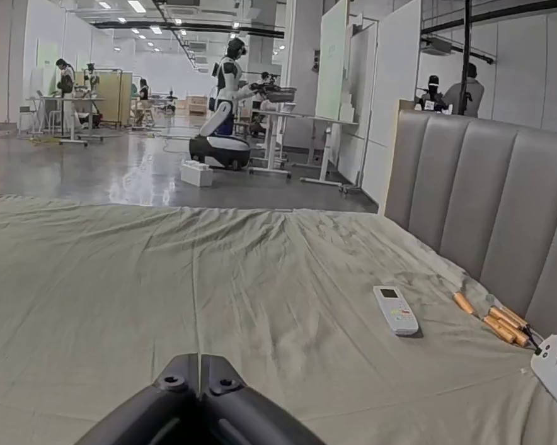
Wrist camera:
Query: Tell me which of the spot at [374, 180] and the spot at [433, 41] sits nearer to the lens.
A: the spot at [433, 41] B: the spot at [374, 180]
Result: B: the spot at [374, 180]
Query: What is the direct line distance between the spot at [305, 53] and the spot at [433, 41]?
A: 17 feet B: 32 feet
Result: A: 17 feet
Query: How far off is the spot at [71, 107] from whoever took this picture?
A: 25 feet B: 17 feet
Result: B: 17 feet
